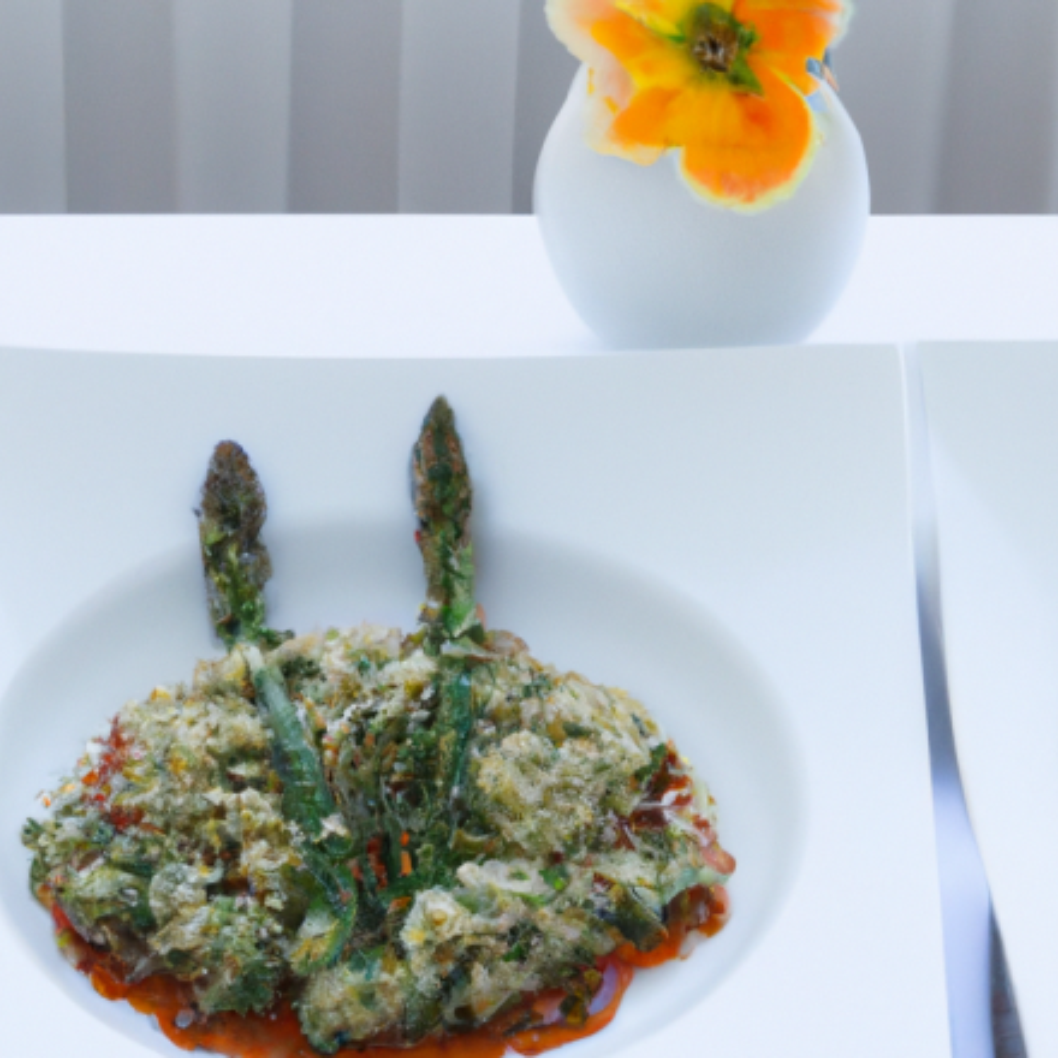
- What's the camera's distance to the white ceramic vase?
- About 619 millimetres
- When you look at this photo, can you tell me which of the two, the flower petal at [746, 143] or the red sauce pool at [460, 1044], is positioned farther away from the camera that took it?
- The flower petal
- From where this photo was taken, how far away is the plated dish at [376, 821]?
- About 510 millimetres
